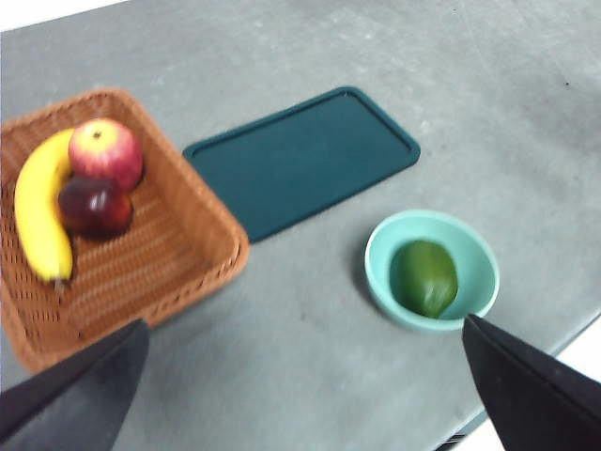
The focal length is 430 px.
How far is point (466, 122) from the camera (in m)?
0.584
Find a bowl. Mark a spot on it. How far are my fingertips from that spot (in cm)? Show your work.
Where the fingertips would meet: at (310, 328), depth ≈ 12.3 cm
Bowl: at (476, 267), depth ≈ 41.0 cm
Forward = object depth − fingertip depth = 41.0 − 12.3 = 28.7 cm
Right of the fingertips ≈ 16.1 cm
Down from the fingertips ≈ 1.0 cm
Total distance = √(forward² + right² + down²) = √(28.7² + 16.1² + 1.0²) = 32.9 cm
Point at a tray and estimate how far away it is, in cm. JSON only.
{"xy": [184, 246], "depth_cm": 43.6}
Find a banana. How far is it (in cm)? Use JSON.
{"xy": [44, 173], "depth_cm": 42.8}
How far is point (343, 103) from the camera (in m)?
0.587
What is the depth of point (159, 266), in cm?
42.3
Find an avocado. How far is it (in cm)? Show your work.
Location: (423, 268)
Edges: (391, 266), (458, 288)
Span in the image = √((458 − 391)² + (288 − 266)²) = 71 px
Actual span ≈ 6.6 cm
Distance from the camera = focal length × actual span ÷ span in the image = 430 × 6.6 ÷ 71 = 40.0 cm
